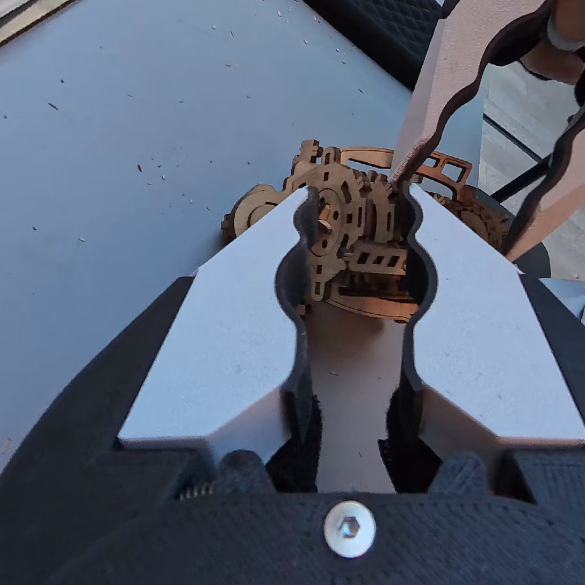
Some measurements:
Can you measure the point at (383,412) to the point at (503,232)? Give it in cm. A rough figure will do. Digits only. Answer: 9
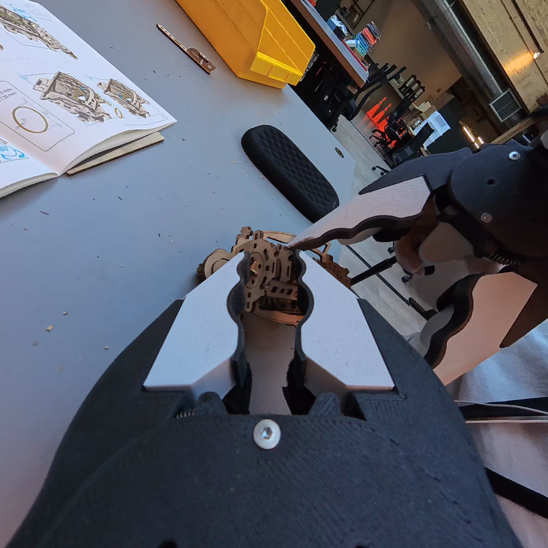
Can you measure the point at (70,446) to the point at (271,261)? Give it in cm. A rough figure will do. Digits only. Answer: 11
